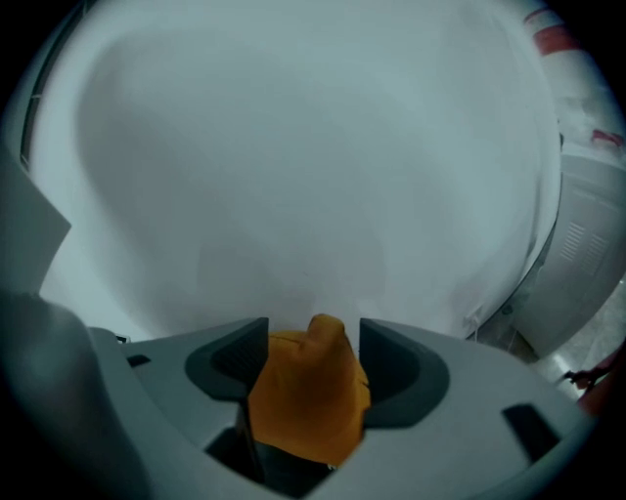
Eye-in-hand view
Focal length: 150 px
[INFO] point (434, 252) depth (inches): 7.5
[INFO] lens-to-point (352, 121) distance (inches): 4.8
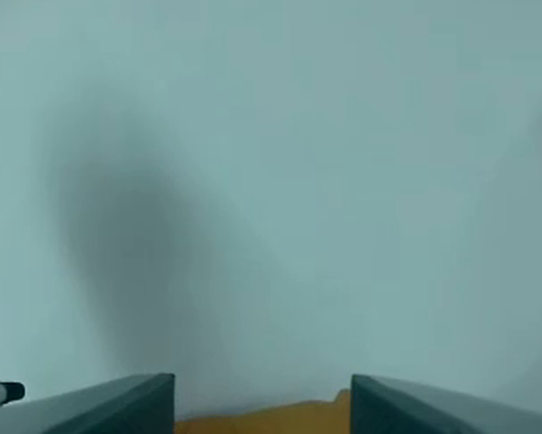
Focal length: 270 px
[INFO] point (183, 406) depth (inches): 17.3
[INFO] lens-to-point (430, 433) distance (inches): 1.7
